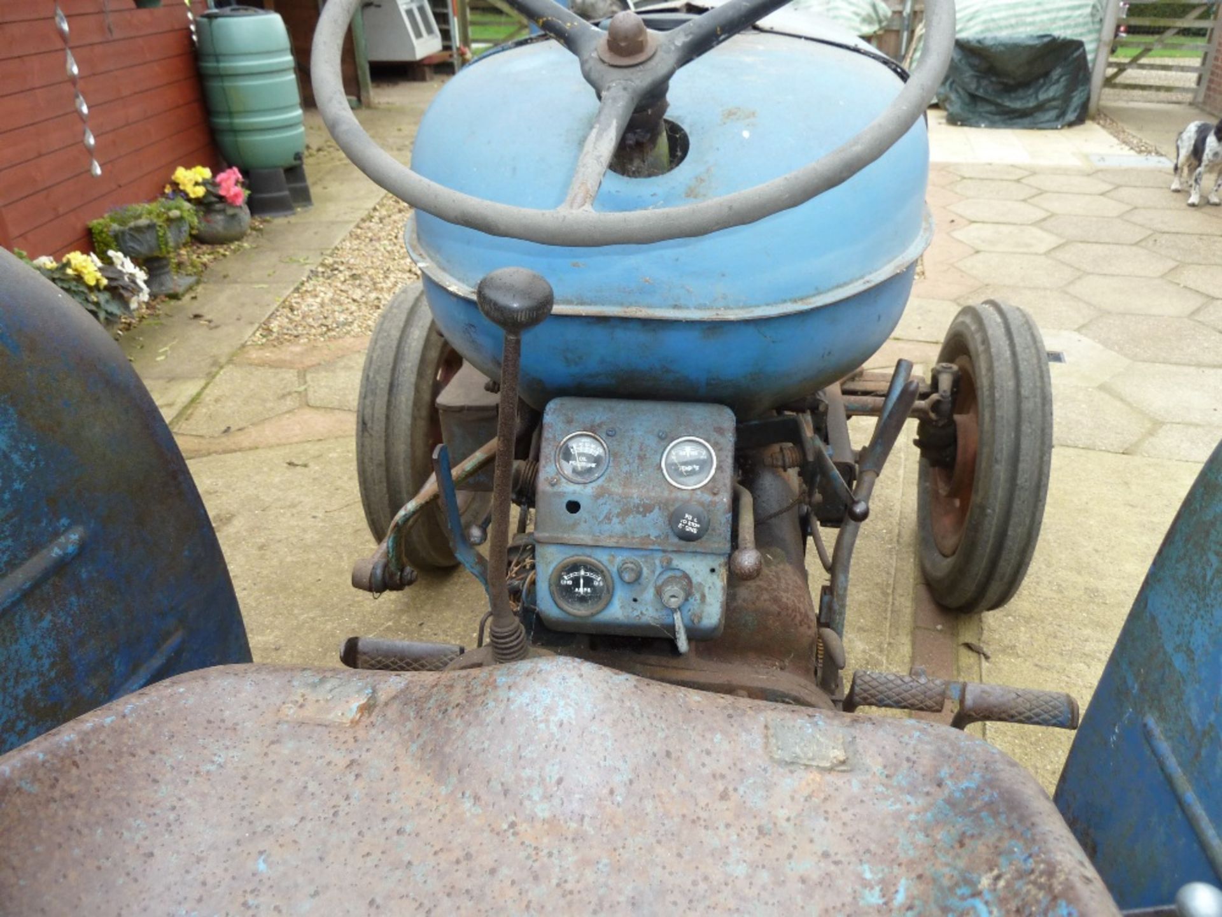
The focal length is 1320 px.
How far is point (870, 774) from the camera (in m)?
1.793
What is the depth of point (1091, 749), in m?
2.094
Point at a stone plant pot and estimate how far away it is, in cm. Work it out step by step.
Pixel: (151, 255)
Edges: (135, 223), (182, 292)
Apparent size = sqrt((182 - 135)**2 + (292 - 223)**2) = 83 px
Real size ~ 30.4 cm
Depth = focal length * real size / apparent size = 1320 * 30.4 / 83 = 483.5 cm
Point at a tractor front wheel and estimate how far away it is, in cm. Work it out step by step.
Pixel: (986, 460)
Edges: (969, 611), (1004, 304)
Apparent size = sqrt((1004 - 969)**2 + (611 - 304)**2) = 309 px
Real size ~ 66.4 cm
Depth = focal length * real size / apparent size = 1320 * 66.4 / 309 = 283.7 cm
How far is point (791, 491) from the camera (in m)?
2.536
